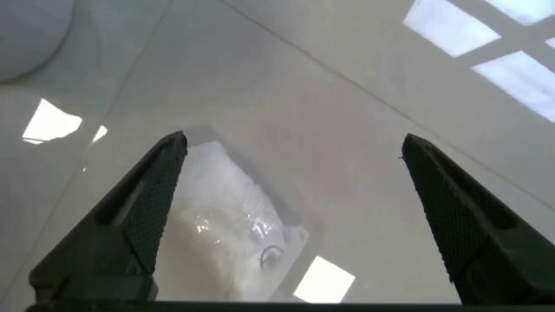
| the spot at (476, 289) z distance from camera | 9 centimetres |
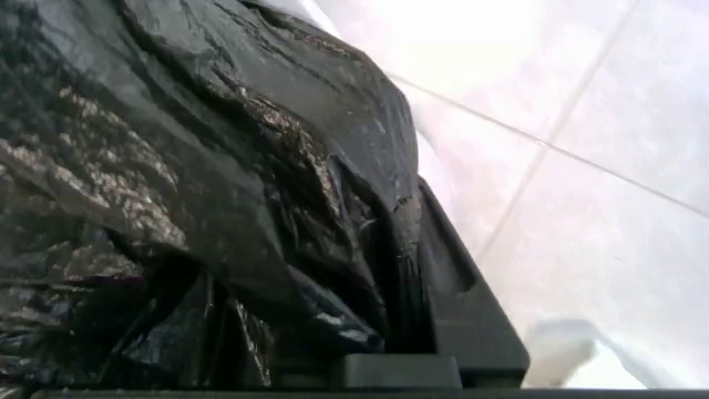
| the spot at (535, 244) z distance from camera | 35 centimetres |
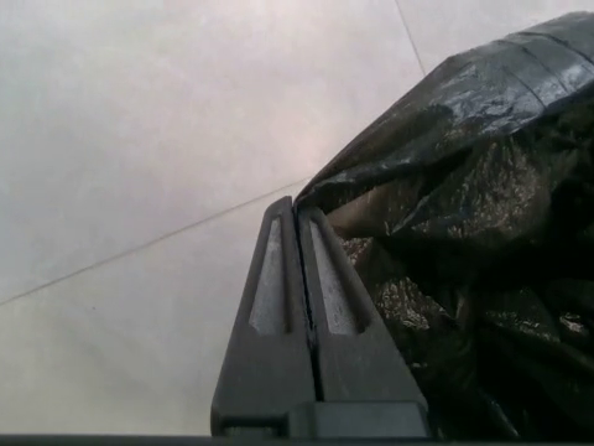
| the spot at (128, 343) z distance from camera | 38 centimetres |
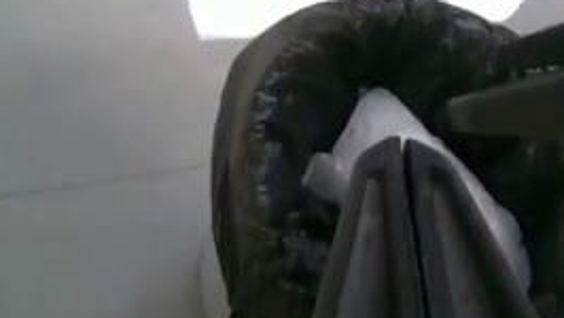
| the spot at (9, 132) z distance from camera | 61 centimetres |
